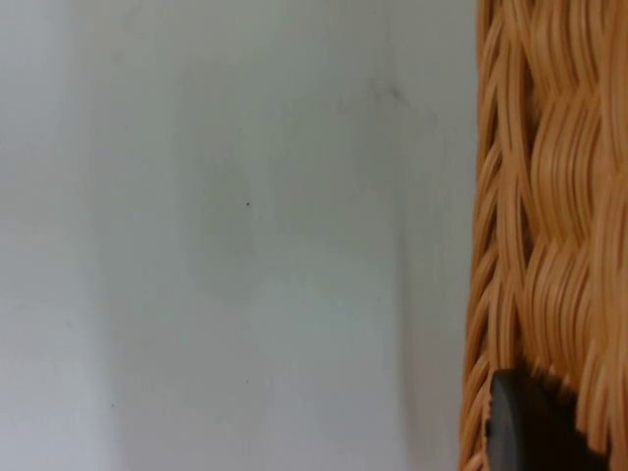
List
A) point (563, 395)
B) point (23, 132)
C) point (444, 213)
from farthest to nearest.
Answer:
point (444, 213), point (23, 132), point (563, 395)

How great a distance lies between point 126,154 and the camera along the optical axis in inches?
7.95

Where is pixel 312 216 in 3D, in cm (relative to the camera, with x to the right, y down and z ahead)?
(-0.2, -1.1, 22.9)

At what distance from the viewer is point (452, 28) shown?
0.245m

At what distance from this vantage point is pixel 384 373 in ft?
0.812

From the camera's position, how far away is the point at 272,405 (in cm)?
23.1

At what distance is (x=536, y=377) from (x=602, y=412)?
0.084 feet

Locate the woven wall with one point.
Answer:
(549, 196)

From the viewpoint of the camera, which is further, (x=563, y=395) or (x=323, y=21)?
(x=323, y=21)

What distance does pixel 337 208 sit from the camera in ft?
0.761

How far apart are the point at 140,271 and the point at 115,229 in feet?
0.054

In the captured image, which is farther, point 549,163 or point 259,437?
point 259,437

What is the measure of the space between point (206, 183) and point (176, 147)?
0.052 ft

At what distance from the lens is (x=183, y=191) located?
211 mm

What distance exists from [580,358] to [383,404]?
0.482 ft

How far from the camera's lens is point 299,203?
8.93 inches

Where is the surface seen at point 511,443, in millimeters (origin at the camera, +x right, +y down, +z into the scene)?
(31, 31, 96)

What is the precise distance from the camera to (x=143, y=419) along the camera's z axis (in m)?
0.211
